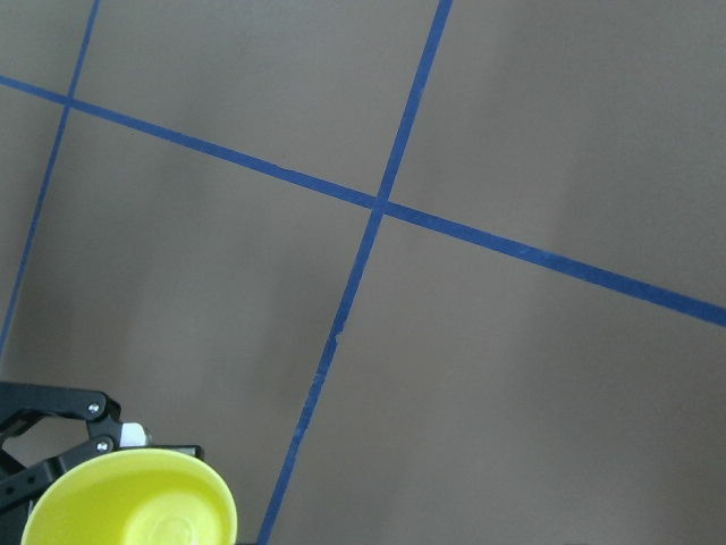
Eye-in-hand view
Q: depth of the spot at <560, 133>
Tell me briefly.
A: 33.2 cm from the camera.
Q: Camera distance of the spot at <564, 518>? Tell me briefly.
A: Maybe 31.7 cm.
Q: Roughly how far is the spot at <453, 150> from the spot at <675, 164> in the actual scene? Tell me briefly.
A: roughly 13.5 cm
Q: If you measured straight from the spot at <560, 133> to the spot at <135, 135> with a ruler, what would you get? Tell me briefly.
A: 39.5 cm or so.
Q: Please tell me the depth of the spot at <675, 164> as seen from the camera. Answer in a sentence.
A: That's 30.2 cm.
